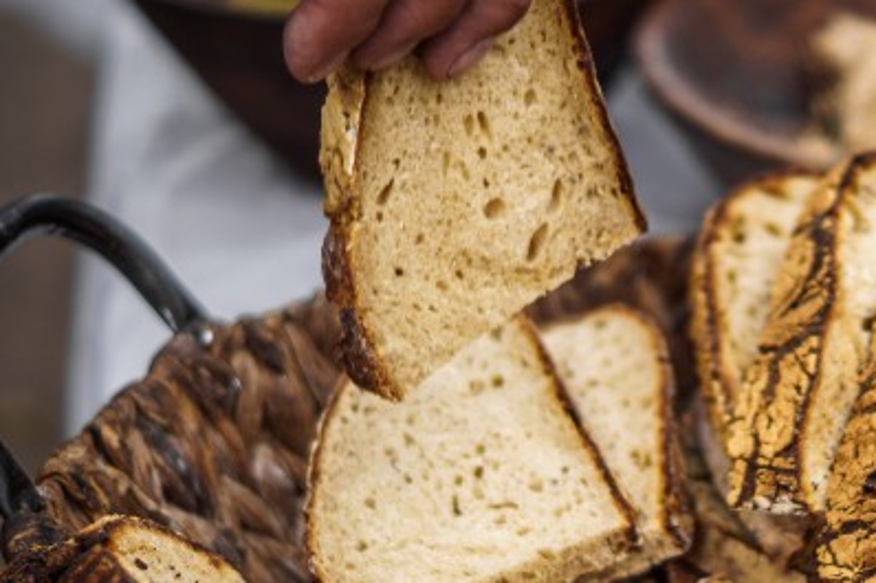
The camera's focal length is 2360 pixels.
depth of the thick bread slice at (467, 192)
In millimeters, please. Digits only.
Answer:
667
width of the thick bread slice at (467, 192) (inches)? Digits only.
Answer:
3.4
